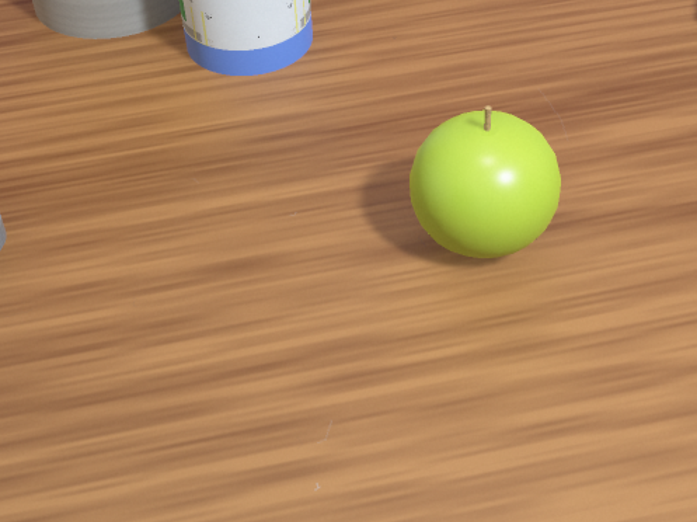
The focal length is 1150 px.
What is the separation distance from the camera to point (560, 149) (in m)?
0.520

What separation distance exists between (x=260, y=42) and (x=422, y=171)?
152mm

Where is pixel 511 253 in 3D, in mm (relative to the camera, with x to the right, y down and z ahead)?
(64, -3, 456)

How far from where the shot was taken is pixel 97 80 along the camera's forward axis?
57.6 cm

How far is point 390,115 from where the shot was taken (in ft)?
1.785

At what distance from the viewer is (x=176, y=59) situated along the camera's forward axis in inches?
23.09

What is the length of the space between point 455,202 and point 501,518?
0.397 feet

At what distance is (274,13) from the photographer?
1.817 feet

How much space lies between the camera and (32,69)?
586 millimetres

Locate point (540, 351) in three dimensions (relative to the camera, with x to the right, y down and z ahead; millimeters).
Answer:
(72, 34, 434)

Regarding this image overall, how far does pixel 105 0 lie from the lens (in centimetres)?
58.9

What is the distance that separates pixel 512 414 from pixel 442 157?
0.331 feet

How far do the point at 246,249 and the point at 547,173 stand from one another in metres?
0.129

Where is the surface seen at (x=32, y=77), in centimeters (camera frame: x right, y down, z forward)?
(-15.9, -9.2, 58.0)

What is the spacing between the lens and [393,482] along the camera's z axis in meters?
0.394

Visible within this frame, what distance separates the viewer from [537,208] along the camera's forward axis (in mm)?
440
